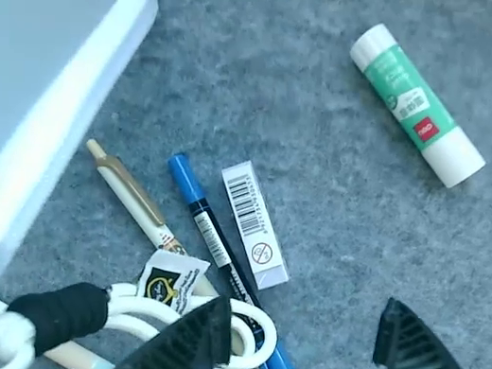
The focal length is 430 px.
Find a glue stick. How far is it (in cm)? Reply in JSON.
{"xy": [416, 105], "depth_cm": 19.8}
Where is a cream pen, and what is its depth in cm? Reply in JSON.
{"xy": [137, 203], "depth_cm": 21.6}
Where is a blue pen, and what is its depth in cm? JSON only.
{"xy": [232, 284], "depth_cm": 21.1}
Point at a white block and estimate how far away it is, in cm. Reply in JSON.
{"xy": [254, 224], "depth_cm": 20.3}
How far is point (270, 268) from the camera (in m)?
0.203
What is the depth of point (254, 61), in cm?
21.9
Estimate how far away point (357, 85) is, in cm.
21.5
